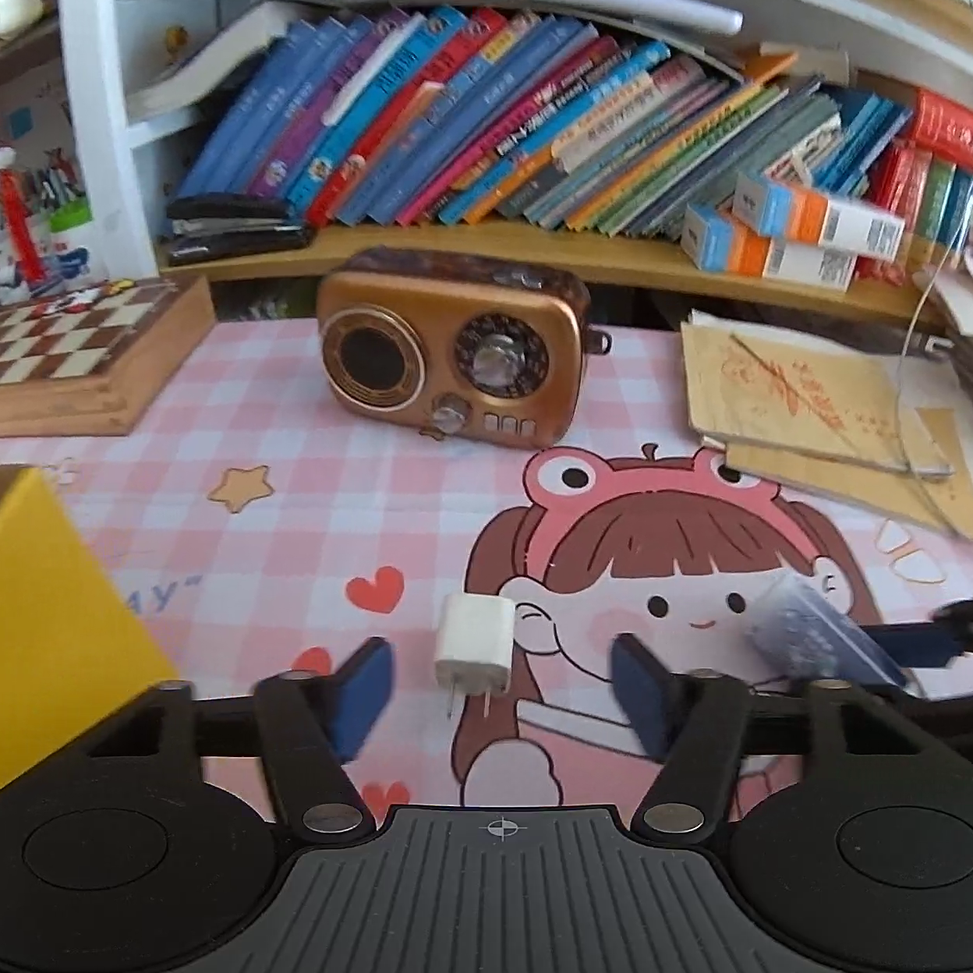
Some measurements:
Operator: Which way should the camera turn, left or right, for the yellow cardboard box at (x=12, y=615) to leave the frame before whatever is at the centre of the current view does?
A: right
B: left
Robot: A
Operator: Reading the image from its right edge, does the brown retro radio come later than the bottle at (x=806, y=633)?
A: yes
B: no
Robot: A
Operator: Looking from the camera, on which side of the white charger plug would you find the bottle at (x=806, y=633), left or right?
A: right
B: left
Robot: A
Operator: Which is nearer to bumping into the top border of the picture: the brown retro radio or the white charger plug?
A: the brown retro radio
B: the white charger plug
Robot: A
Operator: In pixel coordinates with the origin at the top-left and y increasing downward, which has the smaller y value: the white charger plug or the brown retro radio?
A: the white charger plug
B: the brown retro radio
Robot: B
